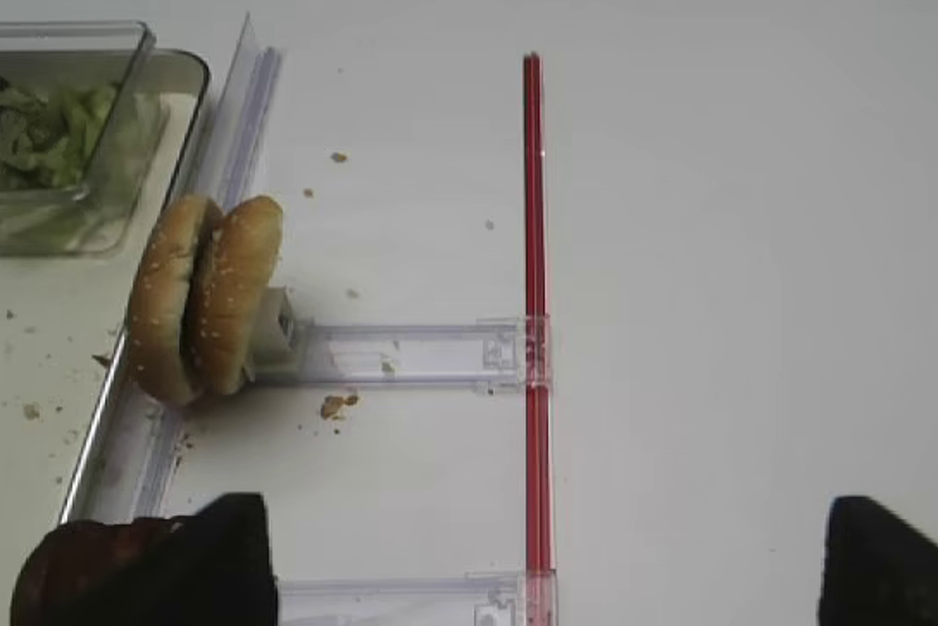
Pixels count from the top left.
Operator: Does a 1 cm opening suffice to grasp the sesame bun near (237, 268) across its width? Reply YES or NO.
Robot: NO
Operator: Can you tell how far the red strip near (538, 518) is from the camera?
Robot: Seen from the camera, the red strip near (538, 518) lies at a depth of 35.8 cm.
